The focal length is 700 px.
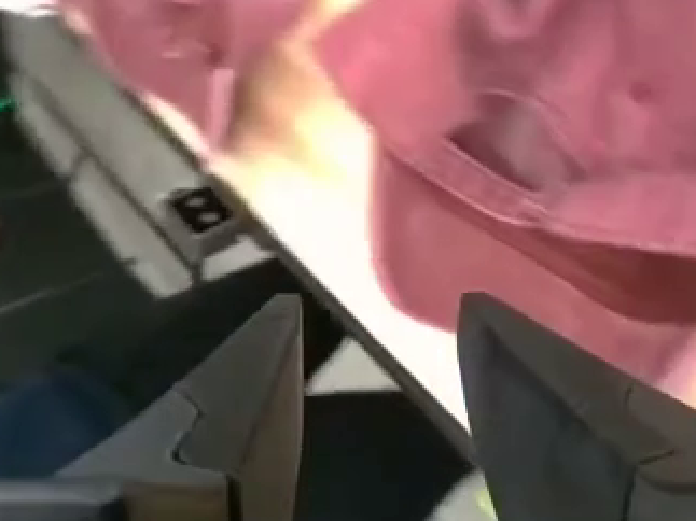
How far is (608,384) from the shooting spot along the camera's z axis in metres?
0.077

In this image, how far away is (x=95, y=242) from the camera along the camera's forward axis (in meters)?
3.138

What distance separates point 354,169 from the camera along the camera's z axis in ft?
1.351

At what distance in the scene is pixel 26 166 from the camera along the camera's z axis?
10.641 feet

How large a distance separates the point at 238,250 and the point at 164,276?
2468 millimetres

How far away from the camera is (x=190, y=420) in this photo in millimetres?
68

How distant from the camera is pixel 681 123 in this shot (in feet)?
0.855

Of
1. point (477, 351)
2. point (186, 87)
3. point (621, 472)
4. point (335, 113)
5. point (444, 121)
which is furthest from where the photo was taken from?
point (186, 87)

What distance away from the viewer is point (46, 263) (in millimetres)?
3012

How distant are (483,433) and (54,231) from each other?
329.5 centimetres

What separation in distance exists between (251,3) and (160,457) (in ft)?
1.176

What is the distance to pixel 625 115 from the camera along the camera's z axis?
0.275 m

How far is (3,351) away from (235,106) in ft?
8.807

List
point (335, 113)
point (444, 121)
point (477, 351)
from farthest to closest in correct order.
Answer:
1. point (335, 113)
2. point (444, 121)
3. point (477, 351)

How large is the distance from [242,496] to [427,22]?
0.299m

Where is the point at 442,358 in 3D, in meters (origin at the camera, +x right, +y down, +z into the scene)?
(0.056, 0.058, 0.424)

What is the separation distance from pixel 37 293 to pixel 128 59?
272.3 centimetres

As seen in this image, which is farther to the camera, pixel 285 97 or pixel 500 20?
pixel 285 97

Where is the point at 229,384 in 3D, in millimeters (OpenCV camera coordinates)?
(-13, 13, 76)

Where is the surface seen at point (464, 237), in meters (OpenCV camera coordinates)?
(0.057, -0.012, 0.346)

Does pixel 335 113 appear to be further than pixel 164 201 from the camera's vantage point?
No

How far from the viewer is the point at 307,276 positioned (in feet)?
1.639

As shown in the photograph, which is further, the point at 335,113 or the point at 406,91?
the point at 335,113
